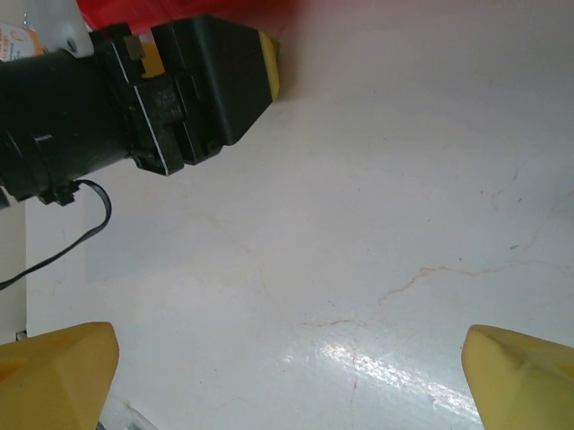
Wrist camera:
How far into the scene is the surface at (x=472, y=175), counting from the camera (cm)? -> 14.9
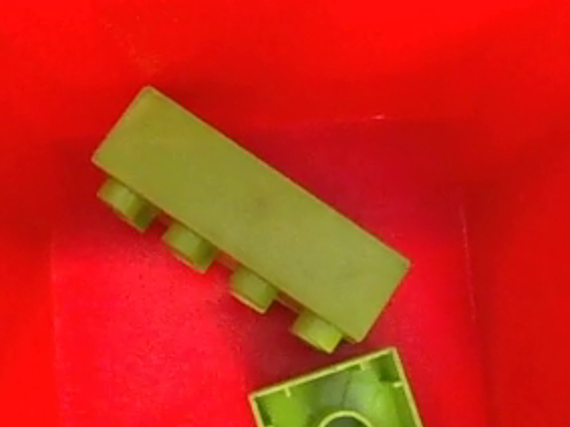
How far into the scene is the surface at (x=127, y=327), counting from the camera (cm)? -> 18.0
